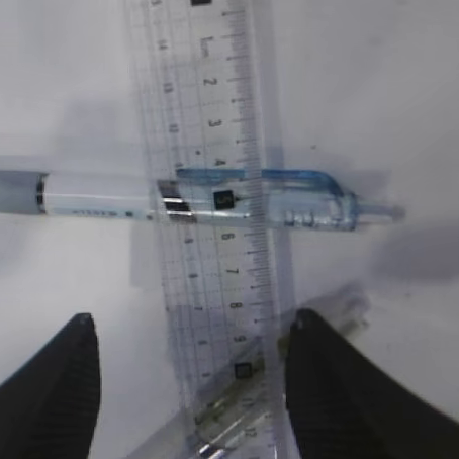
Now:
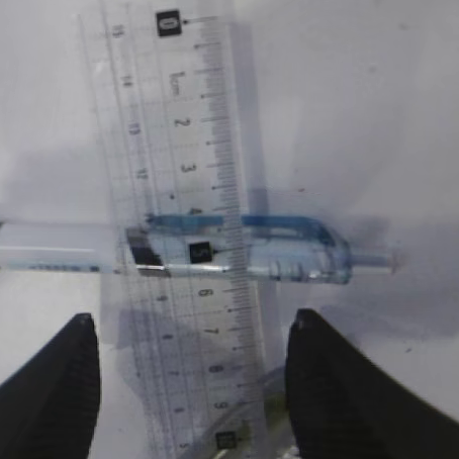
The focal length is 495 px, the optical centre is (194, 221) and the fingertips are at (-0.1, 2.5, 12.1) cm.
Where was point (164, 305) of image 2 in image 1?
[191, 247]
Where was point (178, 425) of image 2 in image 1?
[201, 356]
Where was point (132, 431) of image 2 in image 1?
[160, 363]
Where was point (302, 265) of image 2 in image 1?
[314, 213]
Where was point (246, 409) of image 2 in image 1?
[261, 343]
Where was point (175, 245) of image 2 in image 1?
[201, 193]
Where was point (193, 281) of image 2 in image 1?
[217, 226]
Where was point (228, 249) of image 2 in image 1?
[249, 197]
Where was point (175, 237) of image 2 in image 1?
[201, 186]
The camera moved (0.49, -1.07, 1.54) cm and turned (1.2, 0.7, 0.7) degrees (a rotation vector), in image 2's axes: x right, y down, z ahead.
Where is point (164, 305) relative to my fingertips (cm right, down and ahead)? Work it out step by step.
Match in image 1: (191, 247)
Lens distortion: small
Corrected for the turn = (191, 247) rotated by (-1.2, -0.7, -0.7) degrees = (185, 257)
Shift in y = 257 − 305 = -48 px
Pixels from centre = 257 − 221 = 36 px
Depth = (focal length × move down − pixels from centre × move ahead) ÷ shift = (495 × (-1.07) − 36 × 1.54) ÷ (-48) = (-529.65 − 55.44) ÷ (-48) = -585.09 ÷ (-48) = 12.2 cm
Right of the camera = (x − centre x) × depth ÷ focal length = (164 − 194) × 12.2 ÷ 495 = -0.7 cm
Down from the camera = (y − centre y) × depth ÷ focal length = (305 − 221) × 12.2 ÷ 495 = 2.1 cm
Offset = (right, down, depth) − fingertips = (-0.7, 2.1, 12.2) − (-0.1, 2.5, 12.1) = (-0.6, -0.4, 0.1) cm
Is that point where the fingertips would close? yes
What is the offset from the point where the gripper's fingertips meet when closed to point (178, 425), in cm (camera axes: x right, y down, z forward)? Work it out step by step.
Match in image 1: (201, 356)
Lens distortion: small
Corrected for the turn = (201, 356) rotated by (-1.2, -0.7, -0.7) degrees = (197, 367)
Shift in y = 367 − 425 = -58 px
Pixels from centre = 367 − 221 = 146 px
Depth = (focal length × move down − pixels from centre × move ahead) ÷ shift = (495 × (-1.07) − 146 × 1.54) ÷ (-58) = (-529.65 − 224.84) ÷ (-58) = -754.49 ÷ (-58) = 13.0 cm
Right of the camera = (x − centre x) × depth ÷ focal length = (178 − 194) × 13.0 ÷ 495 = -0.4 cm
Down from the camera = (y − centre y) × depth ÷ focal length = (425 − 221) × 13.0 ÷ 495 = 5.4 cm
Offset = (right, down, depth) − fingertips = (-0.4, 5.4, 13.0) − (-0.1, 2.5, 12.1) = (-0.3, 2.9, 0.9) cm
Is that point where the fingertips would close? no
